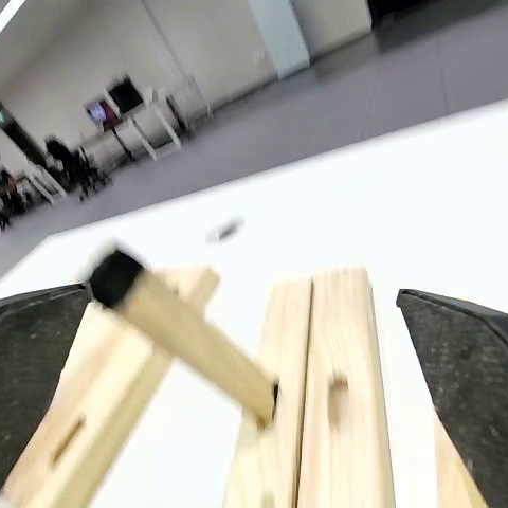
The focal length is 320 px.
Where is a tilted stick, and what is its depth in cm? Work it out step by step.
Pixel: (189, 338)
Endpoints: (174, 354), (203, 316)
Span in pixels = sqrt((203 - 174)^2 + (354 - 316)^2) = 48 px
Actual span: about 2.1 cm
Depth = focal length * actual span / span in pixels = 320 * 2.1 / 48 = 14.0 cm
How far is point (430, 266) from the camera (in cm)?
22.2
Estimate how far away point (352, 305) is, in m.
0.22
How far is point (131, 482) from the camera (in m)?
0.21
